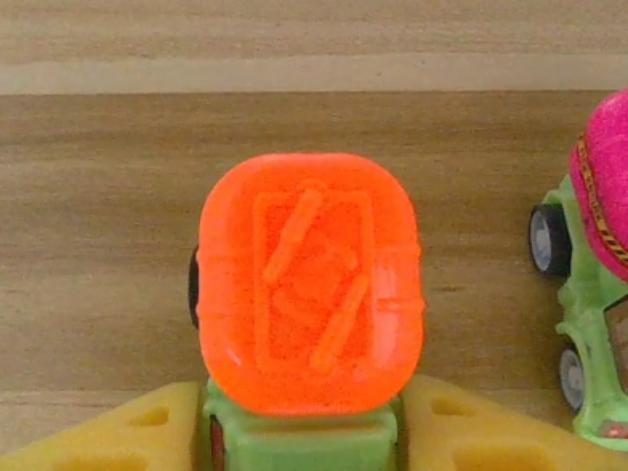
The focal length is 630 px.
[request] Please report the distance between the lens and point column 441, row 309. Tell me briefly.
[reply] Approximately 114mm.
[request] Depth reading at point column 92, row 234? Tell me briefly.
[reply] About 117mm from the camera.
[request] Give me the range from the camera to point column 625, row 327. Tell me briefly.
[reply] About 91mm from the camera.
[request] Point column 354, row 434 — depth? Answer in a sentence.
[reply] It's about 78mm away.
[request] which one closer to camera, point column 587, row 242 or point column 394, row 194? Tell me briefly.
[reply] Point column 394, row 194.
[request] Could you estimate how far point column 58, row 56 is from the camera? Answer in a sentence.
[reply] I'd estimate 132mm.
